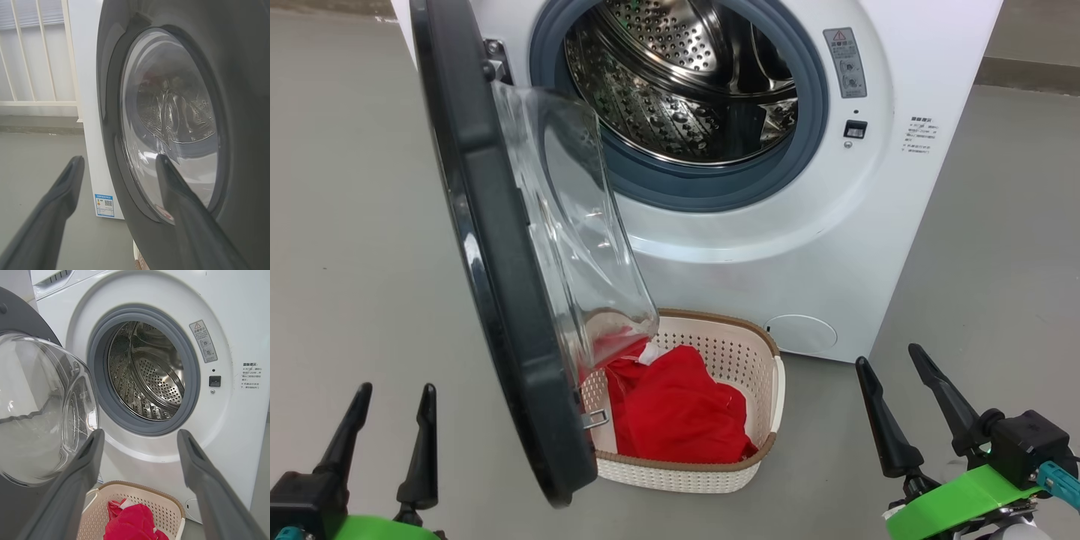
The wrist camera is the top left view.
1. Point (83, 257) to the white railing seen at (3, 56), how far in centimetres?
I'd say 134.5 cm.
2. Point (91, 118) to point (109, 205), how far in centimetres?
I'd say 32.6 cm.
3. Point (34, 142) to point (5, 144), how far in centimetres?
I'd say 23.0 cm.
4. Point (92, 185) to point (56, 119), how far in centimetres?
I'd say 102.1 cm.
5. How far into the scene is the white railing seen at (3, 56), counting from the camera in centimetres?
Maybe 116.9 cm.
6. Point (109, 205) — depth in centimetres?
It's 64.2 cm away.
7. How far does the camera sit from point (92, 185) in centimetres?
The camera is 61.4 cm from point (92, 185).
